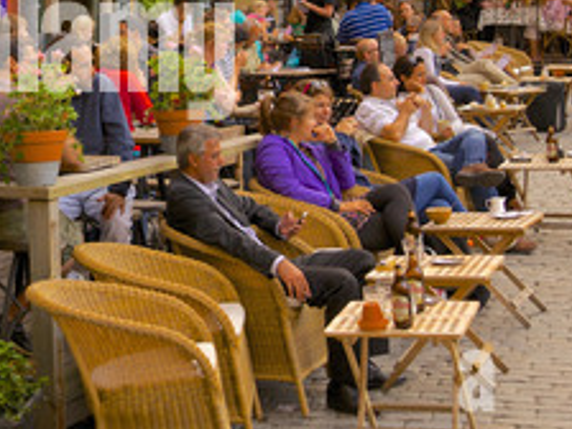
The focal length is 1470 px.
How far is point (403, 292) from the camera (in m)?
5.828
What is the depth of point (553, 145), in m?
10.508
